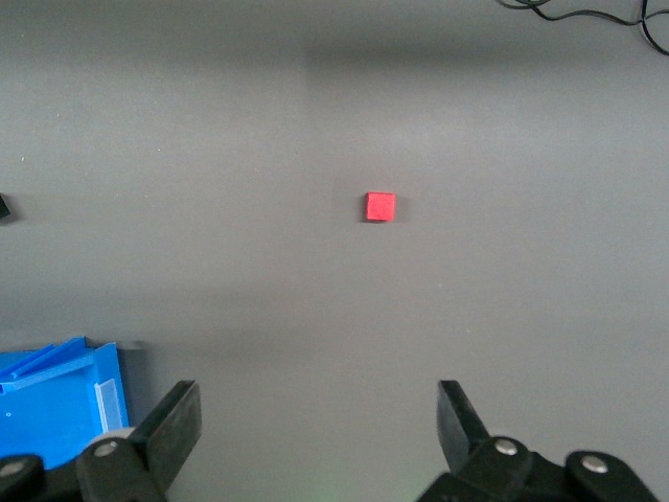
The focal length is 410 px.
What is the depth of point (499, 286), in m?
0.614
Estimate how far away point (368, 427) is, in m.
0.660
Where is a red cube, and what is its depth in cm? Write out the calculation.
Location: (381, 206)
Edges: (379, 220), (381, 192)
Apparent span = sqrt((381 - 379)^2 + (220 - 192)^2) = 28 px
Actual span ≈ 3.9 cm
Depth = focal length * actual span / apparent span = 410 * 3.9 / 28 = 57.1 cm
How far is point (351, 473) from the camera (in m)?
0.676
